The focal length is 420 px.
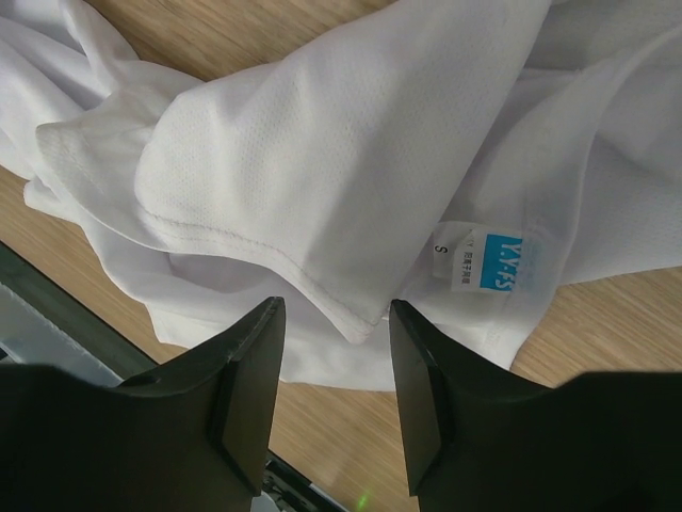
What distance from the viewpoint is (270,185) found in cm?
12.9

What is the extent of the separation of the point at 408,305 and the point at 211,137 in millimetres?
79

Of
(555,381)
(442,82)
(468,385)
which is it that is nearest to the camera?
(468,385)

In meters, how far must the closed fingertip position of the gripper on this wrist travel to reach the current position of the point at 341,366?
0.085

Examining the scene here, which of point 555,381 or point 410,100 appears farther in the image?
point 555,381

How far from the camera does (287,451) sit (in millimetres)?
382

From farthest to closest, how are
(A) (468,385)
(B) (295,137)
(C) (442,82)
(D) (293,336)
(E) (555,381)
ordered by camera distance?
(D) (293,336)
(E) (555,381)
(B) (295,137)
(C) (442,82)
(A) (468,385)

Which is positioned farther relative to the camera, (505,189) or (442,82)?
(505,189)

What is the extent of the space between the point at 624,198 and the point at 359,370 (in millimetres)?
149

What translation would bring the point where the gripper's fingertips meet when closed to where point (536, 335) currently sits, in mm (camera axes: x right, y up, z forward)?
(78, -13, 12)

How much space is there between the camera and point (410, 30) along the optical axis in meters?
0.093

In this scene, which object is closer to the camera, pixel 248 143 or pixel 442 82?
pixel 442 82

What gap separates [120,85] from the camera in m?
0.158

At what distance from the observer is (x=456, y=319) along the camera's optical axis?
0.155m

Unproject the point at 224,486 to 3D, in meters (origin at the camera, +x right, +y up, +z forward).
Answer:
(-0.022, -0.043, 0.077)

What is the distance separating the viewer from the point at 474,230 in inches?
4.80

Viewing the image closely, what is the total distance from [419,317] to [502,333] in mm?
53

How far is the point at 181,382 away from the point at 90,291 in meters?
0.379

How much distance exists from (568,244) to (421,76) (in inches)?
2.35

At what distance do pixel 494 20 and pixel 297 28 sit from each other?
71 millimetres

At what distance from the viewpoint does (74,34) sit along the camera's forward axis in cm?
16.9

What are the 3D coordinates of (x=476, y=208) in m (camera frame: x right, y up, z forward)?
(0.039, 0.014, 0.121)

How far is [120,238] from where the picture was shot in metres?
0.181

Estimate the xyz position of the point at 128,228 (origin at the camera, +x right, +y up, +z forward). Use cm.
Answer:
(-8.1, 1.0, 15.6)

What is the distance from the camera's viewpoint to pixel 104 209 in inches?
5.86

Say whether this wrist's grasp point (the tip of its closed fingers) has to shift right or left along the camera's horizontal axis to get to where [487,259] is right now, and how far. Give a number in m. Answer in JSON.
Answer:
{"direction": "right", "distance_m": 0.046}

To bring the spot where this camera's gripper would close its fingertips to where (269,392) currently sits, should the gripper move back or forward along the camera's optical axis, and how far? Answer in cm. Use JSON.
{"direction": "back", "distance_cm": 3.2}
